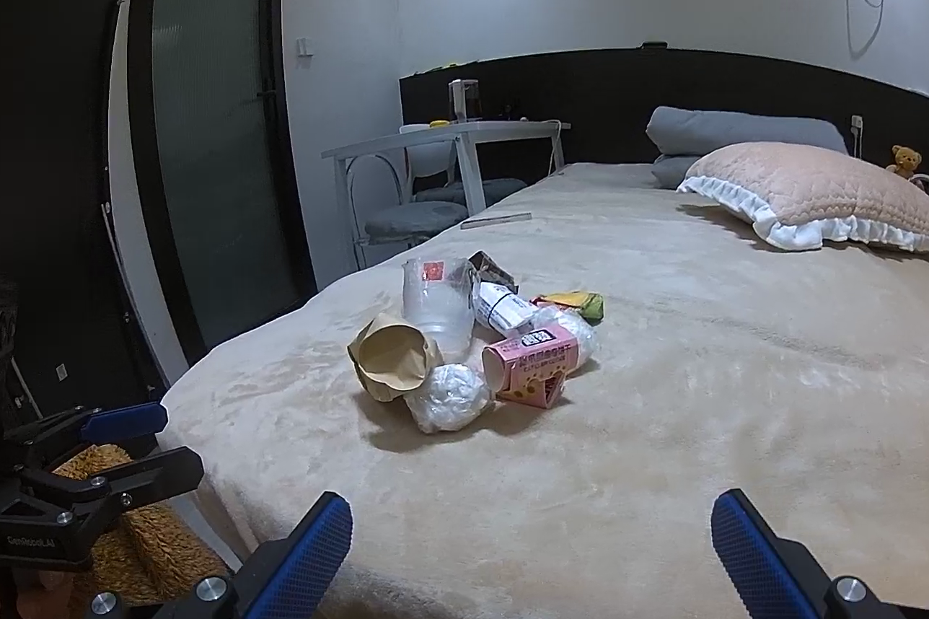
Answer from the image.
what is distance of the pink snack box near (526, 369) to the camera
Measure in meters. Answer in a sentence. From where the picture was taken, the pink snack box near (526, 369) is about 0.291m away.
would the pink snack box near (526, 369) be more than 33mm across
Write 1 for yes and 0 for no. 1
